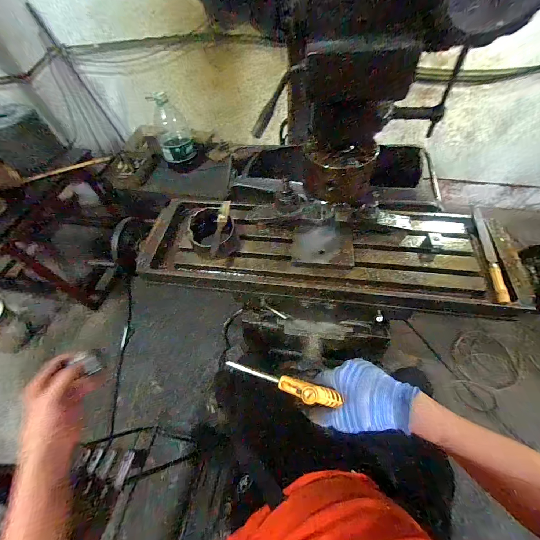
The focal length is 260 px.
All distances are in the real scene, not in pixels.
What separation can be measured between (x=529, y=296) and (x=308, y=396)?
0.50m

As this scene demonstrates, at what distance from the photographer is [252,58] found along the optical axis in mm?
1345

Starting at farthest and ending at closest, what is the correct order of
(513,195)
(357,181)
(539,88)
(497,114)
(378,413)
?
(513,195)
(497,114)
(539,88)
(357,181)
(378,413)

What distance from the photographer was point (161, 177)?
5.026ft

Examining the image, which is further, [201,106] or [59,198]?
[201,106]

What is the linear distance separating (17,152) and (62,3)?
863 millimetres

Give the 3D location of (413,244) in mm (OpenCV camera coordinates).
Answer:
(315, -55, 566)

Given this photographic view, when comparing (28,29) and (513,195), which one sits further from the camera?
(513,195)

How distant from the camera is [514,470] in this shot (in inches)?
11.11

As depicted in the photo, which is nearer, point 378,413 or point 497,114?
point 378,413

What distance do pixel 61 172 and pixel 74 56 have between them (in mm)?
767

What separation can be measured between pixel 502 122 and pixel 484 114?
11.0 cm

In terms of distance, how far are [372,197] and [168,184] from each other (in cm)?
134.6

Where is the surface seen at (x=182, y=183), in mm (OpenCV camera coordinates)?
(-517, -510, 1526)

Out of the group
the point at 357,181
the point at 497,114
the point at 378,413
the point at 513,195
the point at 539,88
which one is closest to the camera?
the point at 378,413

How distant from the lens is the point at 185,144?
1423 millimetres

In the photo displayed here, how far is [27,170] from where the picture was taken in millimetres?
1197

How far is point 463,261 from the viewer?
0.54m

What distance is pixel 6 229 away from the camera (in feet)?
3.71

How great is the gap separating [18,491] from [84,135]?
6.833ft

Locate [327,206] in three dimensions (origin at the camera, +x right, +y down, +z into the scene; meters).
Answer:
(0.127, -0.140, 0.570)

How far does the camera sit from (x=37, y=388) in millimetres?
323

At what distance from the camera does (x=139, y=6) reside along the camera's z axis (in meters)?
1.32
